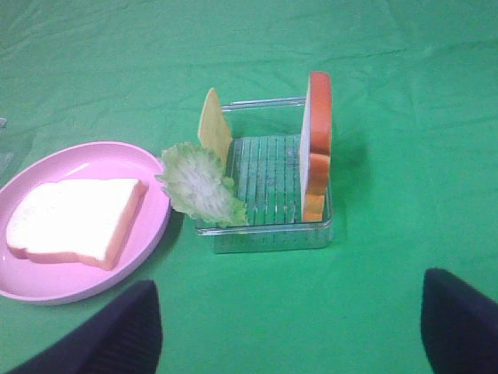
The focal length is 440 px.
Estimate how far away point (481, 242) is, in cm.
42.4
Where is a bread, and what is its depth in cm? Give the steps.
Pixel: (67, 219)
Edge pixels: (13, 213), (131, 225)
Apparent size = sqrt((131 - 13)^2 + (225 - 213)^2) = 119 px
Actual size: about 13.5 cm
Distance = focal length * actual size / apparent size = 440 * 13.5 / 119 = 49.9 cm
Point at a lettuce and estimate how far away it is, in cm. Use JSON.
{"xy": [198, 187], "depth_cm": 43.3}
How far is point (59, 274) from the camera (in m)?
0.449
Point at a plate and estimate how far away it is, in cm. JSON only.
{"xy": [27, 281], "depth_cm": 44.6}
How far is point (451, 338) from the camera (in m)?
0.102
